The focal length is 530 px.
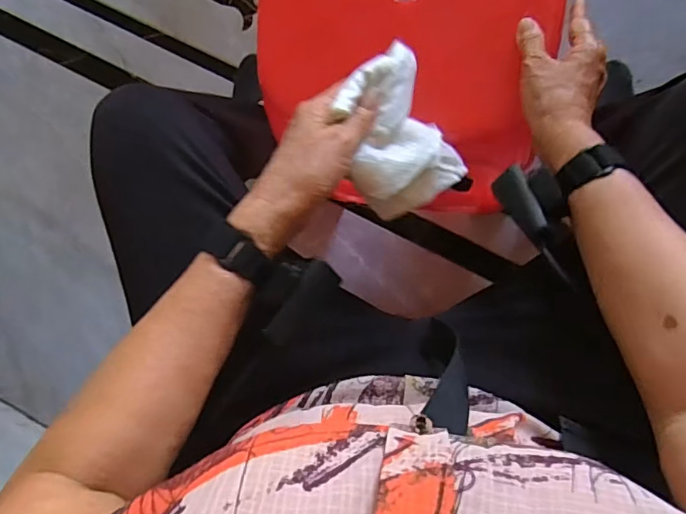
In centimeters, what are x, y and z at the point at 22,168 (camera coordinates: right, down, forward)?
(-68.7, -18.9, 113.0)

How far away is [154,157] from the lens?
18.64 inches

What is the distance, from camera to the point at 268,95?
53.9 centimetres

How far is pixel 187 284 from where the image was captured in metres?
0.367

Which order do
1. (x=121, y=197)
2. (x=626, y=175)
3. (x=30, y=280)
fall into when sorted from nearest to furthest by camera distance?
(x=626, y=175) < (x=121, y=197) < (x=30, y=280)

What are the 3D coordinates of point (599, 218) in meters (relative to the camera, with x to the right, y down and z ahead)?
(0.185, -0.028, 0.381)

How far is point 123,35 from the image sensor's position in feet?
3.489

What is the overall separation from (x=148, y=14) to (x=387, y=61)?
82.2 centimetres

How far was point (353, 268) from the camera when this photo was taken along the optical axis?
100.7 cm

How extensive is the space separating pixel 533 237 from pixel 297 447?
25.9 centimetres

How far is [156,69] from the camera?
1.061 meters

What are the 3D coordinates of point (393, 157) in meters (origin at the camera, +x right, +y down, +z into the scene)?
(0.041, -0.081, 0.427)

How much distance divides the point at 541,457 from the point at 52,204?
1.161m

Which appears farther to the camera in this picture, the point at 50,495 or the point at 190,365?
the point at 190,365

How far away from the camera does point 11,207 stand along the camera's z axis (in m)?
1.139

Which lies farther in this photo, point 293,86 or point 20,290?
point 20,290

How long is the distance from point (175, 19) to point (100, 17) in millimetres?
165

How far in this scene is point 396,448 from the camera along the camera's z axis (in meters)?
0.241

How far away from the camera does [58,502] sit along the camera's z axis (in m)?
0.295

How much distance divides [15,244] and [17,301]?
12.6cm

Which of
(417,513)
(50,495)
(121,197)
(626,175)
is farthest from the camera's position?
(121,197)

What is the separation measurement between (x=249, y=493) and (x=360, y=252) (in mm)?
796

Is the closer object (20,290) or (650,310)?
(650,310)
